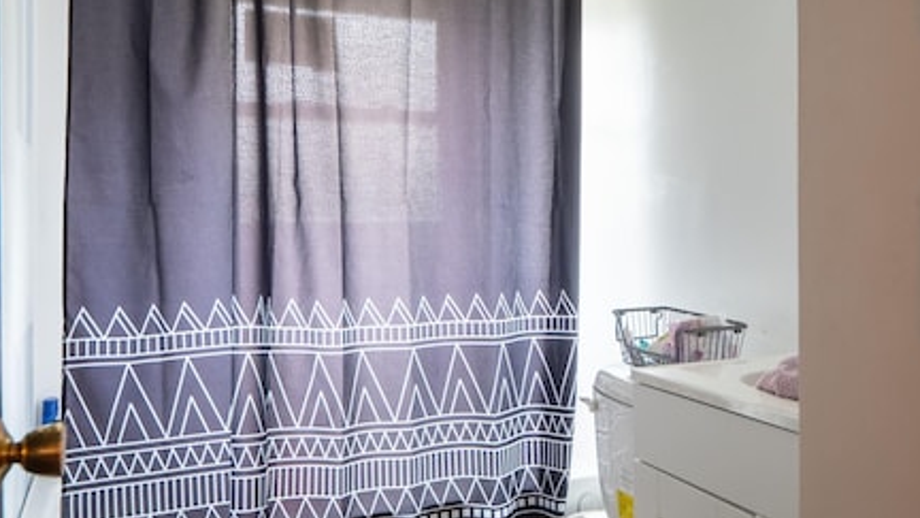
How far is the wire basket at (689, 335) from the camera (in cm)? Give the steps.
Edges: (615, 338), (748, 328)
True span ≈ 28.5 cm
Span in pixels = √((748 − 615)² + (338 − 328)²) = 133 px
Focal length ≈ 770 px
Distance = focal length × true span / span in pixels = 770 × 28.5 / 133 = 165.0 cm
